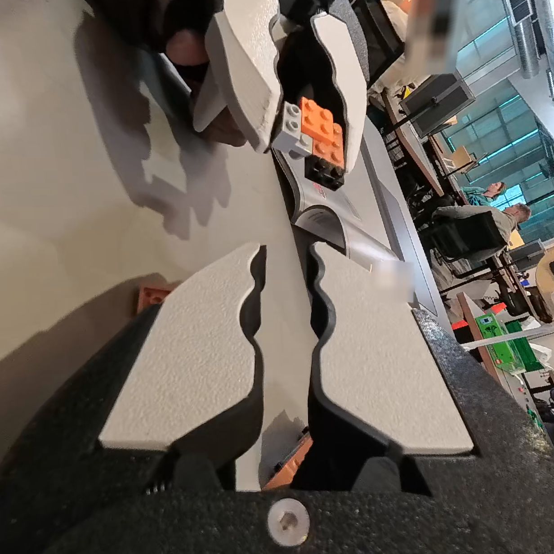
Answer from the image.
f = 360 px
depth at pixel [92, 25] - 22.0 centimetres
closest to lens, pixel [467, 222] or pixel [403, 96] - Pixel [403, 96]
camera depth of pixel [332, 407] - 7.1 centimetres
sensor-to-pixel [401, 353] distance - 8.2 centimetres
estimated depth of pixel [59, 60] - 18.8 centimetres
